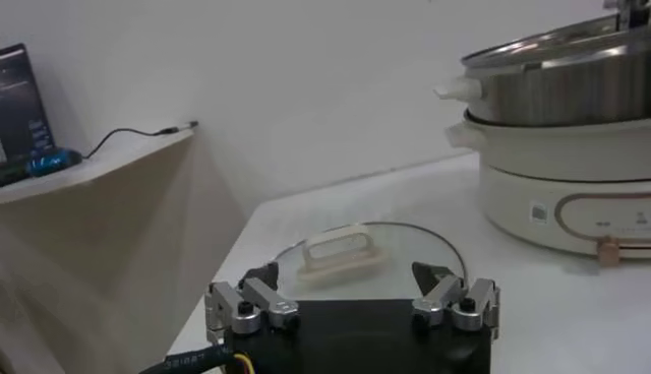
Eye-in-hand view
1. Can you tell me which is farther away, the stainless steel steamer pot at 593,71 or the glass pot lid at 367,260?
the glass pot lid
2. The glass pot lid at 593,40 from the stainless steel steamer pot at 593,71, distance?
1.0 inches
